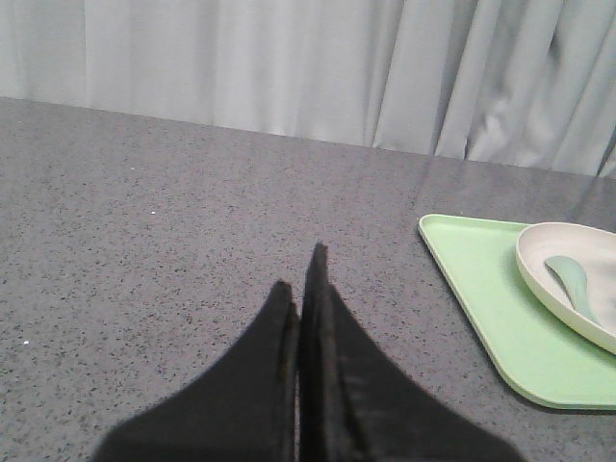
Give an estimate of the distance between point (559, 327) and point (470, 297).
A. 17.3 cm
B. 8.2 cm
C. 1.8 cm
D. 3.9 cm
B
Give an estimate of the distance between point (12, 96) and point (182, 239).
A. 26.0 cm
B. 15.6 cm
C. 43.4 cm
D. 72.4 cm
C
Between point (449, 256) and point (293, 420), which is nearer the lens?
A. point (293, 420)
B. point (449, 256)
A
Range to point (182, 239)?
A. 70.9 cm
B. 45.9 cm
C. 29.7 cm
B
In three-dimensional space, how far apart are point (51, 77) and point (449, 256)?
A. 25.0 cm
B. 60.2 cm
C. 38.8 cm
B
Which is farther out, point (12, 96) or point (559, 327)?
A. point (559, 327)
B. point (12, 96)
B
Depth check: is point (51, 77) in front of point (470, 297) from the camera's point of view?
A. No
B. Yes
A
